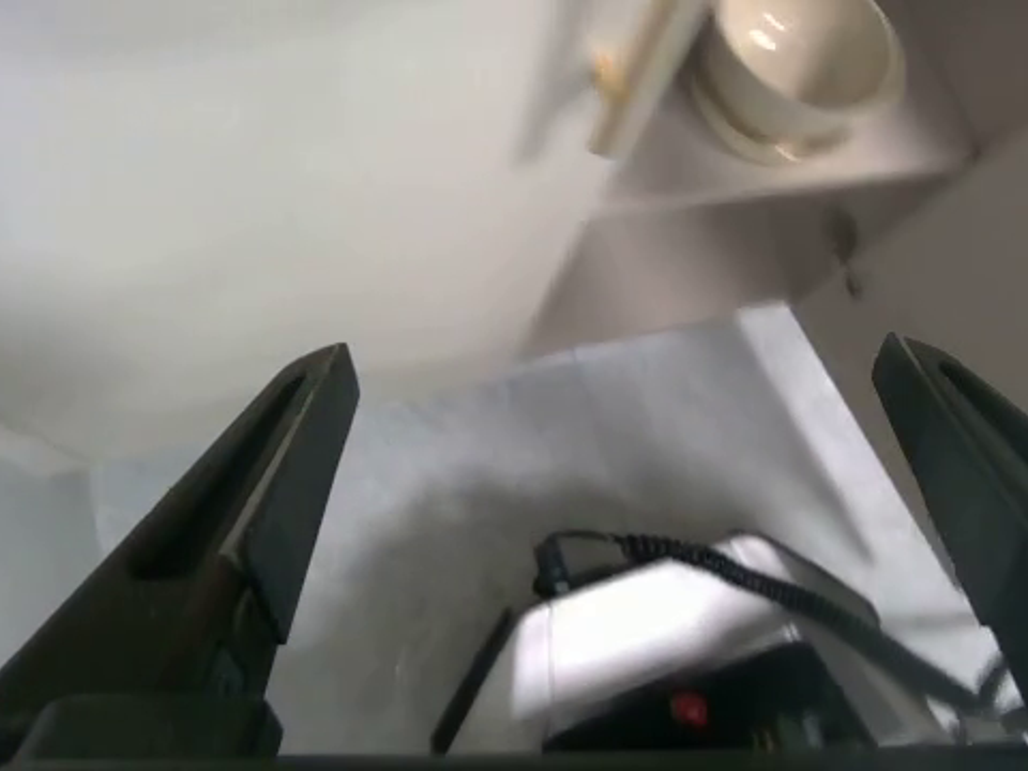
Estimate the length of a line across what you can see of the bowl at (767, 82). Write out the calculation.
True span ≈ 14.3 cm
Opposite edges: (688, 82), (904, 82)
Span in the image = 904 - 688 = 216 px
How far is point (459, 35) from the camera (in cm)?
24.0
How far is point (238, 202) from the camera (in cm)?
28.9
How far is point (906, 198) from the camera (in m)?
0.632
